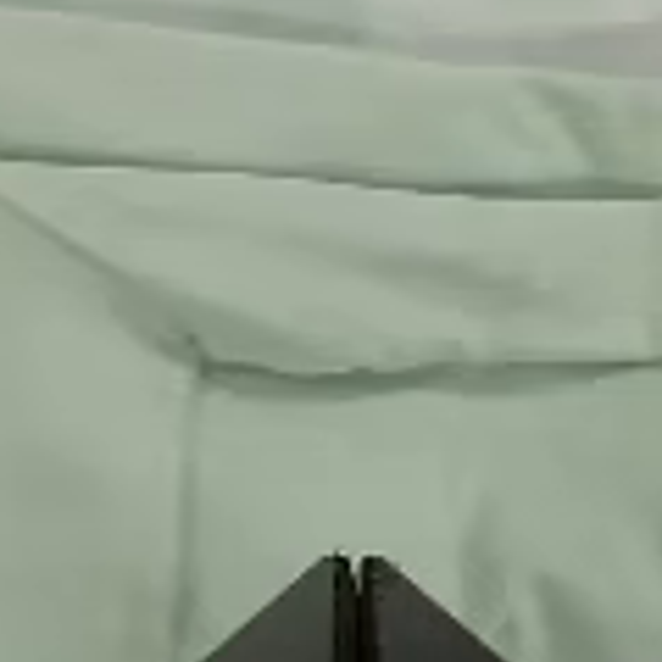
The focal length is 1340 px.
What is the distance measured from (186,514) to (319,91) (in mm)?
110

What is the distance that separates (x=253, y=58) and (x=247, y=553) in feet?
0.393

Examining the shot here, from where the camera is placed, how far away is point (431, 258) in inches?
13.72

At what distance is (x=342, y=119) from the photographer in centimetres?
33.9

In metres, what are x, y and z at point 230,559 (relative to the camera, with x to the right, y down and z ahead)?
(-0.024, 0.055, 0.319)

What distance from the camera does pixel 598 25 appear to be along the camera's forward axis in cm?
37.9

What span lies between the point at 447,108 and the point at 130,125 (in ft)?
0.288

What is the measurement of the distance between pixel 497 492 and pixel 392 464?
0.034 metres

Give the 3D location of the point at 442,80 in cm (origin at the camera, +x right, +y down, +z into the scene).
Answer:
(2.9, -6.6, 35.4)

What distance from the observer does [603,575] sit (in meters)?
0.371

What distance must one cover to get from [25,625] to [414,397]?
0.113m

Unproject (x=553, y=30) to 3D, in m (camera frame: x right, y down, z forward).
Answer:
(0.061, -0.083, 0.371)

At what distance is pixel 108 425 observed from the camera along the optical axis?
1.003 feet

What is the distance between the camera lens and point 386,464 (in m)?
0.340

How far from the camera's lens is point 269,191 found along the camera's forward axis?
0.328 metres

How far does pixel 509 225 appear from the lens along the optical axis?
1.183ft

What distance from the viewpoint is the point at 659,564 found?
38.0 centimetres

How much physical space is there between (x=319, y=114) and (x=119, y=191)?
57mm
